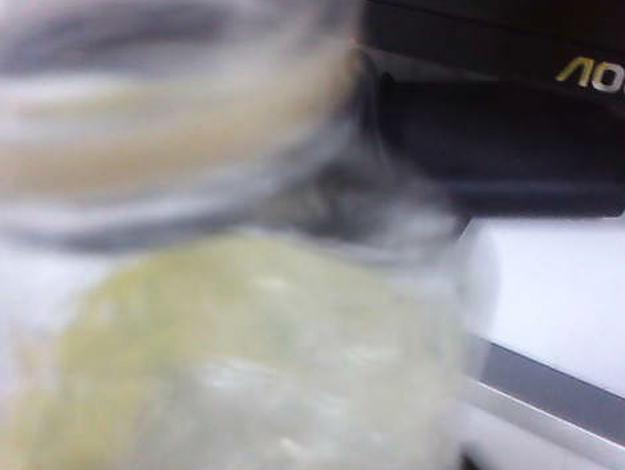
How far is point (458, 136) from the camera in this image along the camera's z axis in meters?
0.233

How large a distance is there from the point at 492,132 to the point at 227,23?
114 mm

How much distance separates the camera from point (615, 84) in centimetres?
15.7

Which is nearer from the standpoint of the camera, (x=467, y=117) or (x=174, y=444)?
(x=174, y=444)

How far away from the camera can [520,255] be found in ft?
0.761

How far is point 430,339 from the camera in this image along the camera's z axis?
0.645 feet

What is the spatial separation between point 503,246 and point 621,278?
4.3cm

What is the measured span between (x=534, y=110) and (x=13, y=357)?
207 millimetres

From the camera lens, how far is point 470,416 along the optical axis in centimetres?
18.9

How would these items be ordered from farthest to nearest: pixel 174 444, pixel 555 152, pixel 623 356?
pixel 555 152
pixel 623 356
pixel 174 444

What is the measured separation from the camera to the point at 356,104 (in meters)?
0.241

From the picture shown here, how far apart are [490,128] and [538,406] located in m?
0.106

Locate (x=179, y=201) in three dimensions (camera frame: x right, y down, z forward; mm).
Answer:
(-49, -12, 222)

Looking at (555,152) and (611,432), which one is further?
(555,152)

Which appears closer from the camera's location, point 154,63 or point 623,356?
point 623,356

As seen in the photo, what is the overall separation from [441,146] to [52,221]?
14.7 centimetres

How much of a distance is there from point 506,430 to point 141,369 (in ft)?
0.370

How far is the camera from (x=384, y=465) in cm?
16.6

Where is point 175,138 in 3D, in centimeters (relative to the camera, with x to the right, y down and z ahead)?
(-5.3, -3.7, 23.4)

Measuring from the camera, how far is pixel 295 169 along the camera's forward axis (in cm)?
22.9

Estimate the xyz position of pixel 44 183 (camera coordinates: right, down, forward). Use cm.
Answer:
(-10.0, -1.9, 22.8)

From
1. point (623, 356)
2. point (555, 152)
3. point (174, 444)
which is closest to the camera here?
point (174, 444)

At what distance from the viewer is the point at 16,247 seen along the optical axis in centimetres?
21.7
